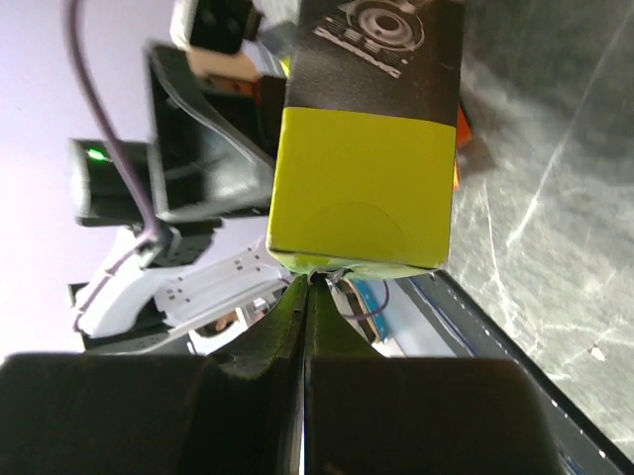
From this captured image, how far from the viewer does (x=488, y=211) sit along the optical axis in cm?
26.8

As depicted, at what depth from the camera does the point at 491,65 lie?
200 mm

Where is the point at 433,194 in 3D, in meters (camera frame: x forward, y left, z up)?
(0.116, -0.032, 0.012)

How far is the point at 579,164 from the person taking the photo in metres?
0.174

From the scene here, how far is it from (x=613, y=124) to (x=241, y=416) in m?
0.172

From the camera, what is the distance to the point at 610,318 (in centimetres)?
20.0

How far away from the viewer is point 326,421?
0.030 m

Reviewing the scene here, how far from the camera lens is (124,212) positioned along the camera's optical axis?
0.951 ft

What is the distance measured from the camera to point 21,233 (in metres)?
0.756

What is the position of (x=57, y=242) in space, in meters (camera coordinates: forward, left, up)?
(0.786, 0.544, -0.015)

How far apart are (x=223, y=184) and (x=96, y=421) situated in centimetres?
17.5

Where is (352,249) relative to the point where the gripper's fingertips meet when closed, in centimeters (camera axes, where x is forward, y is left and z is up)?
(-3.5, -1.3, 1.4)

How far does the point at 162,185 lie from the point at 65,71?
612 millimetres

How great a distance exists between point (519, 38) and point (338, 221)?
134mm

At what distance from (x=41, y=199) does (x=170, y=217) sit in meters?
0.697

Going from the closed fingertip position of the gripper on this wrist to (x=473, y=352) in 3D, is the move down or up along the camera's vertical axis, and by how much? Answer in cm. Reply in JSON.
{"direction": "down", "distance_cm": 10.9}

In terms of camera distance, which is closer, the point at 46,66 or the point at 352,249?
the point at 352,249

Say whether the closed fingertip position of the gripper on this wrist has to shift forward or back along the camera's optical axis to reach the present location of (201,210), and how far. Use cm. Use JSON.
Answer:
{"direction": "forward", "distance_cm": 5.8}

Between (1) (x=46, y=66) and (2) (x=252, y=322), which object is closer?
(1) (x=46, y=66)

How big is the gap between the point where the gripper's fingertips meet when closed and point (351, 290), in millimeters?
824

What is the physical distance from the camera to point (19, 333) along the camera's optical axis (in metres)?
0.864

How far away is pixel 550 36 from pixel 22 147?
826 millimetres

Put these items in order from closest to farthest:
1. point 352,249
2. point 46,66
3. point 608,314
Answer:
1. point 352,249
2. point 608,314
3. point 46,66

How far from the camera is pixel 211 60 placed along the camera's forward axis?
0.263 m

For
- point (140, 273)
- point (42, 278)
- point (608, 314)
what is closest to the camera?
point (608, 314)

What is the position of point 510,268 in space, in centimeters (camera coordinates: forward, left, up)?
(27.5, -13.2, -2.4)

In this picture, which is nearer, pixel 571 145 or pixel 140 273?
pixel 571 145
